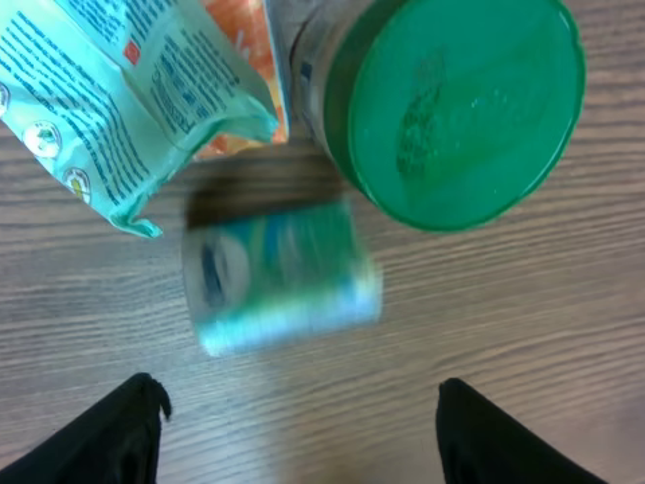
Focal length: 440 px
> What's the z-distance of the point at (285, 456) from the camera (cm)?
27.8 cm
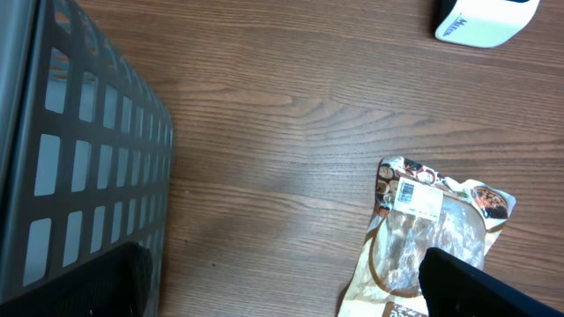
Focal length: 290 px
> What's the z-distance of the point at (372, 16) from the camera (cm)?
37.3 cm
